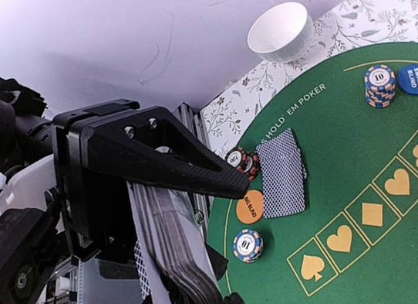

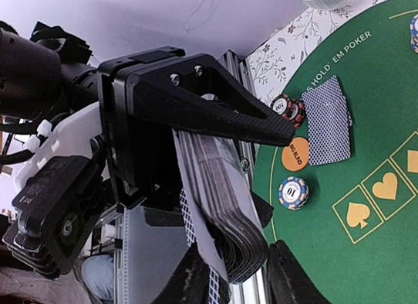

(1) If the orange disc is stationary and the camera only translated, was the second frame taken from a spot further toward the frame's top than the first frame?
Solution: no
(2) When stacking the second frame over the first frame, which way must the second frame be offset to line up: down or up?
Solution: down
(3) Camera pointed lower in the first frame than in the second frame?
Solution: no
